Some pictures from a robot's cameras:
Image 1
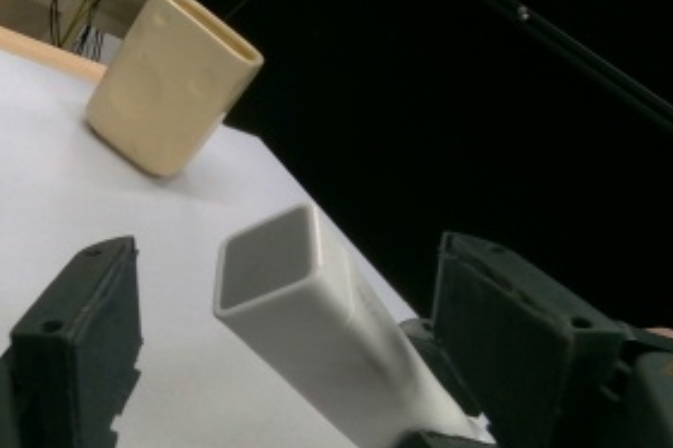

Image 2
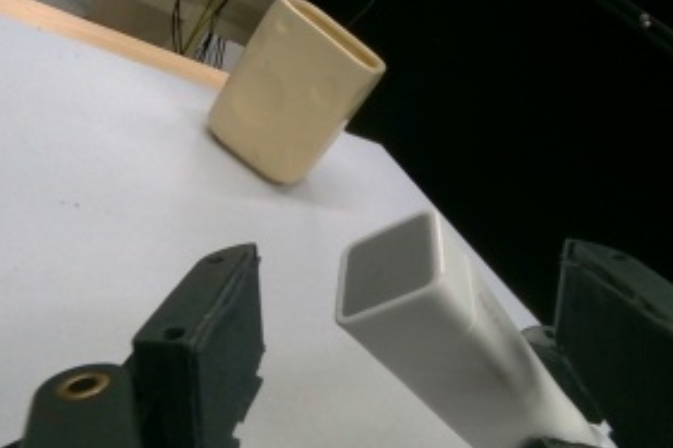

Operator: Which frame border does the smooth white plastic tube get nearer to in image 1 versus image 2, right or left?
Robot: left
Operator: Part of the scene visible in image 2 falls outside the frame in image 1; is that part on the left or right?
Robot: left
